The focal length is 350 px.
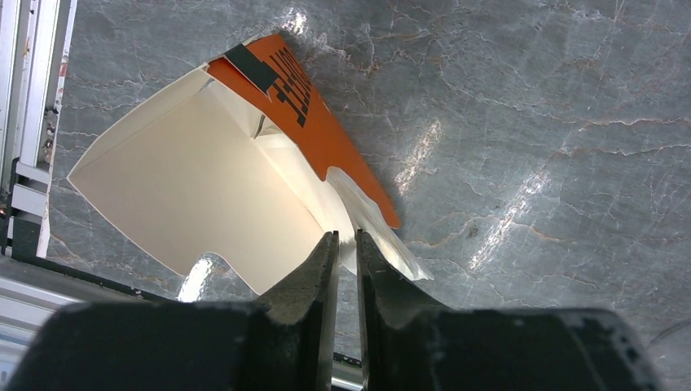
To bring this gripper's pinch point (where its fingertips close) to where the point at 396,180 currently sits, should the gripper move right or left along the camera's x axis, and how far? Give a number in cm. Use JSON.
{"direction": "right", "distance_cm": 3.3}

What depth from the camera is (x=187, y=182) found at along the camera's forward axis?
0.469 ft

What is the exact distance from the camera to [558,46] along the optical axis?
8.27 inches

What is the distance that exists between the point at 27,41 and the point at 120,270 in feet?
0.52

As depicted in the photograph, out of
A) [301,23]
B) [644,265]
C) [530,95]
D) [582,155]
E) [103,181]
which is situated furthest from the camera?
[644,265]

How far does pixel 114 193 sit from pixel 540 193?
0.26 m

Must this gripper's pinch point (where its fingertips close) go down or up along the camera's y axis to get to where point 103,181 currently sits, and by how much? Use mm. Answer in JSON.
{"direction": "up", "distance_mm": 23}

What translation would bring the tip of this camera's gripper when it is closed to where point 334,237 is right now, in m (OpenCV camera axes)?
(-0.005, -0.002, -0.010)

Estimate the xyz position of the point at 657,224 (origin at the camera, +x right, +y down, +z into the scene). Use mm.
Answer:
(240, 22, 272)

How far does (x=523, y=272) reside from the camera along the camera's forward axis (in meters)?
0.29

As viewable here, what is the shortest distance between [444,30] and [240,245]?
16.4 centimetres

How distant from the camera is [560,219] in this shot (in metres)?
0.27

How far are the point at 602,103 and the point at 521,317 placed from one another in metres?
0.26

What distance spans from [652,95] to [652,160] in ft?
0.16

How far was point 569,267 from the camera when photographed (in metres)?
0.29

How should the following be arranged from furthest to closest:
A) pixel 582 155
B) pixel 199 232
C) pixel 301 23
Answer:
pixel 582 155 → pixel 301 23 → pixel 199 232

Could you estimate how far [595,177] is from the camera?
0.25 metres

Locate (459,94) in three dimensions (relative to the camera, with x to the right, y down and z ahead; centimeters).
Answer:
(6.8, -6.4, 22.0)

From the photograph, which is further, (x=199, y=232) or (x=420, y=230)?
(x=420, y=230)

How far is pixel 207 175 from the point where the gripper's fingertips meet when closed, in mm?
70

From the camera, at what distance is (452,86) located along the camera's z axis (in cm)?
21.7

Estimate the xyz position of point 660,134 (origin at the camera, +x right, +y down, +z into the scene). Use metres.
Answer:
(0.212, -0.042, 0.239)

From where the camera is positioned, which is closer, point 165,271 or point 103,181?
point 103,181

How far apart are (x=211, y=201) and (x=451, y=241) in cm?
18.2

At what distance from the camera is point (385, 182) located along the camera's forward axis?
0.24m

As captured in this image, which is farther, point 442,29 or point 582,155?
point 582,155

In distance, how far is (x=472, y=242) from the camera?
0.27 m
